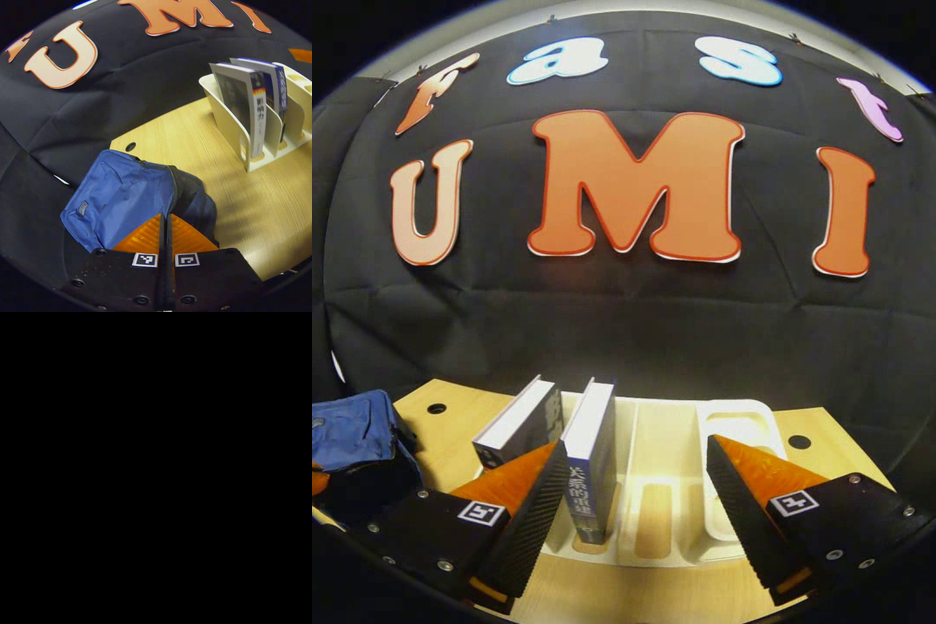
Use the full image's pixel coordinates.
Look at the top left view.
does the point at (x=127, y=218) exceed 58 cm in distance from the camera no
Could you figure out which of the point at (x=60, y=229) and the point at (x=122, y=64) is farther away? point at (x=60, y=229)
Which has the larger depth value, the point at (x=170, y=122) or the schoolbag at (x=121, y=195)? point at (x=170, y=122)
